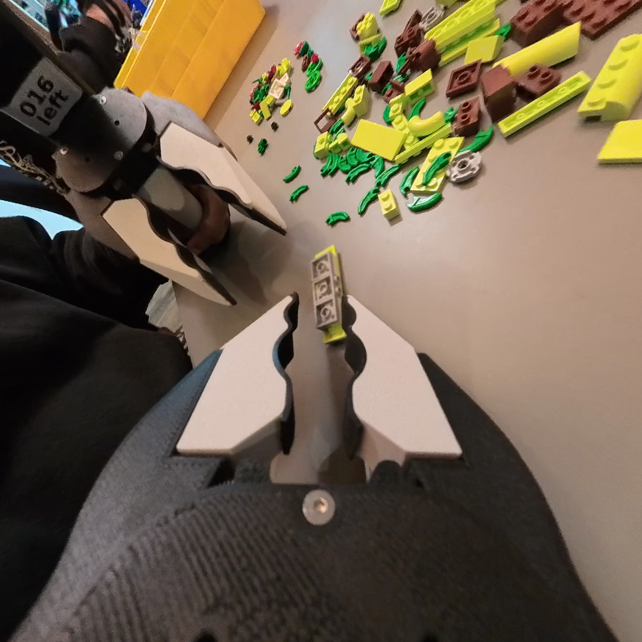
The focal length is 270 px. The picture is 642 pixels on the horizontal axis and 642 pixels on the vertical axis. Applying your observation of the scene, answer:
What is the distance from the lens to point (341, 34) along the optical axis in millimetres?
261

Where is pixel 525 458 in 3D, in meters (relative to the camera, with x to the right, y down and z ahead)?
(0.074, 0.050, 0.097)

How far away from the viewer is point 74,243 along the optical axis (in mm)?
335

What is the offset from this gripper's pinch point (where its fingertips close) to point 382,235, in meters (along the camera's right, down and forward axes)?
(0.037, -0.038, 0.012)

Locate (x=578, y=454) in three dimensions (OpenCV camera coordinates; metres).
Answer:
(0.086, 0.044, 0.090)

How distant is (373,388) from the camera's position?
0.260ft

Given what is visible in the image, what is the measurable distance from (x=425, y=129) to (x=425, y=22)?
0.104m

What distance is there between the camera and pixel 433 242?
0.469 feet

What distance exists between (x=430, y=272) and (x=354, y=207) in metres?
0.077

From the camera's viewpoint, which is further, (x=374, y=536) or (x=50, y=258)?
(x=50, y=258)

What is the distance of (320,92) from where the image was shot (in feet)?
0.838

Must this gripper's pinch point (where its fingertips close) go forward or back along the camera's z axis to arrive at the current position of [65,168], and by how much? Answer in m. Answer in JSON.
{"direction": "forward", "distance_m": 0.024}

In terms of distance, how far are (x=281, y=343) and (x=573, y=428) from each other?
0.345 feet

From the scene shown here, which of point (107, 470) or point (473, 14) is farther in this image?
point (473, 14)

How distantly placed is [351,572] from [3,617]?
0.665 ft

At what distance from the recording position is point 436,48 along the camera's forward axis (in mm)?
168

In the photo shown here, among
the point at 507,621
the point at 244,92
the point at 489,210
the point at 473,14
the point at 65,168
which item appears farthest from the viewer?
the point at 244,92

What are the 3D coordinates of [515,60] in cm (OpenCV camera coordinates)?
(9.6, -12.9, 13.3)

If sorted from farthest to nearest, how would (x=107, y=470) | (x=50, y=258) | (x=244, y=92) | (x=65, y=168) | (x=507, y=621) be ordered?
1. (x=244, y=92)
2. (x=50, y=258)
3. (x=65, y=168)
4. (x=107, y=470)
5. (x=507, y=621)

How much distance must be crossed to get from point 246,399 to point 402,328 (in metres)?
0.092

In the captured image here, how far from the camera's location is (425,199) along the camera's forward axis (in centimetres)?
14.9

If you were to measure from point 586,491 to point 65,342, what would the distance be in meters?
0.346

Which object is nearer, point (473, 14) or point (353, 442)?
point (353, 442)

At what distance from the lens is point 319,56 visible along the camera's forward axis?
277 millimetres

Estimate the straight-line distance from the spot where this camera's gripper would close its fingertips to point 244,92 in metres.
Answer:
0.392

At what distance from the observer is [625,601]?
3.00 inches

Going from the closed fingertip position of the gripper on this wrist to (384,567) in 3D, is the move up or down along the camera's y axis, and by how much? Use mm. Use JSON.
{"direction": "down", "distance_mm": 54}
